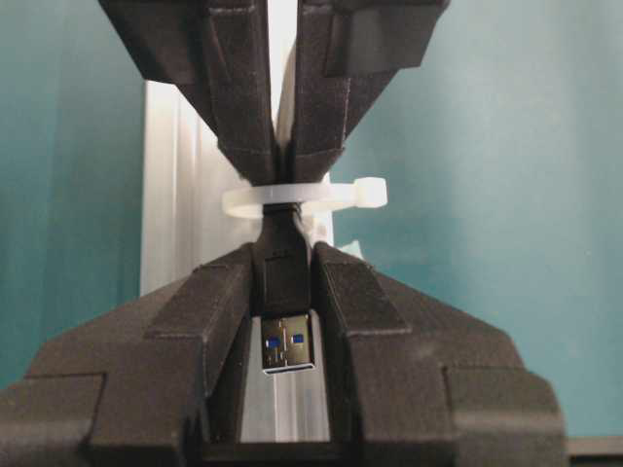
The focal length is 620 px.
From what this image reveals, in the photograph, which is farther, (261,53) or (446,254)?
(446,254)

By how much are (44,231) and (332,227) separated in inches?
3.99

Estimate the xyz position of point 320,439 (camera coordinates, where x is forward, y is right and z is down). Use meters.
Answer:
(0.182, 0.008, 0.061)

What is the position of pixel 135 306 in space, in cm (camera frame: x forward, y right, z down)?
(10.3, -2.6, 1.3)

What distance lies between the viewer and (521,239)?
0.211 metres

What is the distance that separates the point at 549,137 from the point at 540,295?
0.184ft

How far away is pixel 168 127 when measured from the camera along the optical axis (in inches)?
8.21

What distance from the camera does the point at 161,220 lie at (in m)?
0.200

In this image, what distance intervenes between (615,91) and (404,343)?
18.2cm

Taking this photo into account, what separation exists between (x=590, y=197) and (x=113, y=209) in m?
0.165

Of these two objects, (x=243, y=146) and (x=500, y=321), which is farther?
(x=500, y=321)

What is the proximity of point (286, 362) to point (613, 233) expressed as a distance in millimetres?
128

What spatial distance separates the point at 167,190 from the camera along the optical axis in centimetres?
20.3

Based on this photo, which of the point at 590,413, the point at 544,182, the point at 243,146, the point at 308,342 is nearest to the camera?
the point at 243,146

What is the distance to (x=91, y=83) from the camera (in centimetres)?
23.6

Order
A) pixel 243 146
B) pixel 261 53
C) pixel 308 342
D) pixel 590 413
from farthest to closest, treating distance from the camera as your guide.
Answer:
1. pixel 590 413
2. pixel 308 342
3. pixel 243 146
4. pixel 261 53

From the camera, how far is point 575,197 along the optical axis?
0.701 feet

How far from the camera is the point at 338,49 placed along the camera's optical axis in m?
0.101

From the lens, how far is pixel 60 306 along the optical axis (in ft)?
0.707

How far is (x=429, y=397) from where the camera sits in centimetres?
7.3

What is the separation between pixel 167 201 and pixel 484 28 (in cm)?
13.2

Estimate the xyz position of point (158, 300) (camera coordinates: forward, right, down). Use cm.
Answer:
(10.7, -2.3, 1.2)
